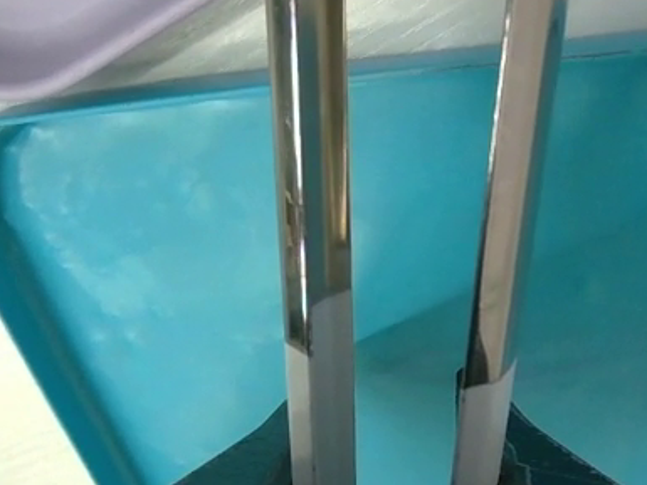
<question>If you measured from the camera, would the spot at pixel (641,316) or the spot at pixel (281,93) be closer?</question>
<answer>the spot at pixel (281,93)</answer>
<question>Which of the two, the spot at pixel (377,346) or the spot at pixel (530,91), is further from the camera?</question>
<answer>the spot at pixel (377,346)</answer>
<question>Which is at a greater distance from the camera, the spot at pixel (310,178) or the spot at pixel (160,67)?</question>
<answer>the spot at pixel (160,67)</answer>
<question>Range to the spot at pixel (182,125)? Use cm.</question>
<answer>14.3cm</answer>
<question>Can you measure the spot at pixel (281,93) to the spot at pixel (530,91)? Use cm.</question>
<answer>2.7cm</answer>
